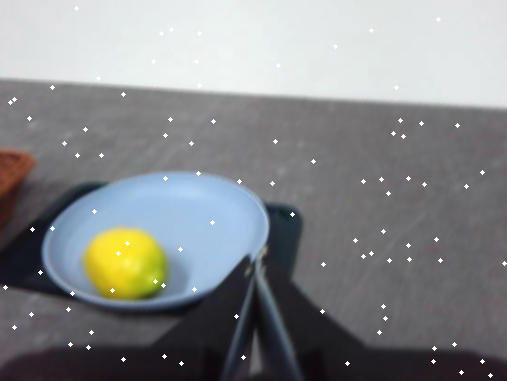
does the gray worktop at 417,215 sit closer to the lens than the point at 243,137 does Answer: yep
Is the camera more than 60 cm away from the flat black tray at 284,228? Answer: nope
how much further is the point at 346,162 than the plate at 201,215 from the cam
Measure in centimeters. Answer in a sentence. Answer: Taking the plate at 201,215 as the reference, the point at 346,162 is farther away by 11.6 cm.
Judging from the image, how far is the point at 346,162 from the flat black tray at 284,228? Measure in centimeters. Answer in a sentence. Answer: The distance from the point at 346,162 to the flat black tray at 284,228 is 17.0 cm.
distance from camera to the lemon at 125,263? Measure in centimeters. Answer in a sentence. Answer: The estimated depth of the lemon at 125,263 from the camera is 30.7 cm.
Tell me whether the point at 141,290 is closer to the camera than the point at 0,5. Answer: yep
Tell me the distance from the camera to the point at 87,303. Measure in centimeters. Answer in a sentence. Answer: Judging by eye, the point at 87,303 is 35.0 cm from the camera.
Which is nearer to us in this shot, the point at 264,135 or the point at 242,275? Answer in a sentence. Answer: Comparing the point at 264,135 with the point at 242,275, the nearer to the camera is the point at 242,275.
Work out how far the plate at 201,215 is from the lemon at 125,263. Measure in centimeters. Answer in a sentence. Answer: The distance from the plate at 201,215 to the lemon at 125,263 is 13.3 cm.
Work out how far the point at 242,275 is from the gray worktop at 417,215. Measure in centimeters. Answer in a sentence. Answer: Measured in 3D, the distance from the point at 242,275 to the gray worktop at 417,215 is 37.8 cm.
